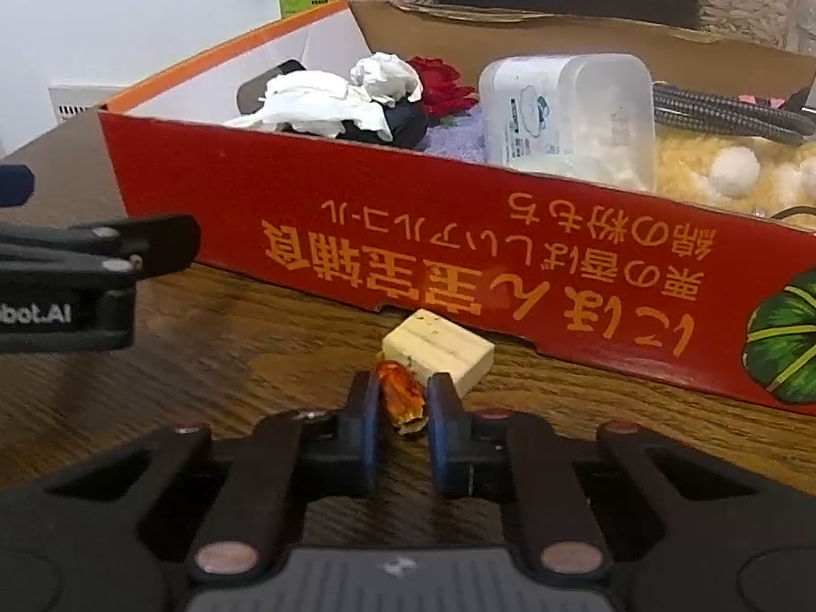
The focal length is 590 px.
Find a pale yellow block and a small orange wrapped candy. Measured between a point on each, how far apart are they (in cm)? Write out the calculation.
Pale yellow block: at (439, 346), depth ~ 18.8 cm
Small orange wrapped candy: at (402, 393), depth ~ 16.6 cm
Gap across the image ~ 1.6 cm
Depth gap = 18.8 - 16.6 = 2.2 cm
Total distance = sqrt(gap across the image**2 + depth gap**2) = sqrt(1.6**2 + 2.2**2) = 2.7 cm
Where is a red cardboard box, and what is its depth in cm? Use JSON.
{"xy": [559, 262], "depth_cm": 17.1}
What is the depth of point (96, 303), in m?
0.116
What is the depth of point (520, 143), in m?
0.253
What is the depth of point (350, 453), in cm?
9.0
